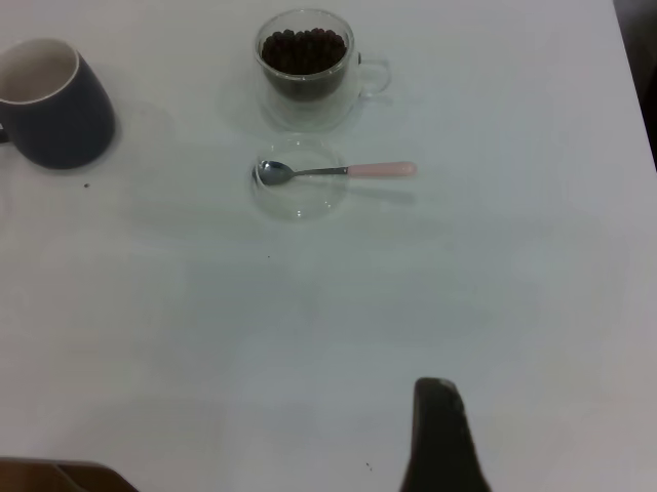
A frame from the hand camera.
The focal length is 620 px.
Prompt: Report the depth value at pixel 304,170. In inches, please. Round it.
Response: 22in.

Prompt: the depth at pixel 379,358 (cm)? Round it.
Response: I'd say 48cm.

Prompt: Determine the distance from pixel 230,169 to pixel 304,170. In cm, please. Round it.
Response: Best guess: 7cm.

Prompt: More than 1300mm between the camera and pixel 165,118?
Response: No

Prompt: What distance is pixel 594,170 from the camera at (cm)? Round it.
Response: Roughly 56cm.

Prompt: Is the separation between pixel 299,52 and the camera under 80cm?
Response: Yes

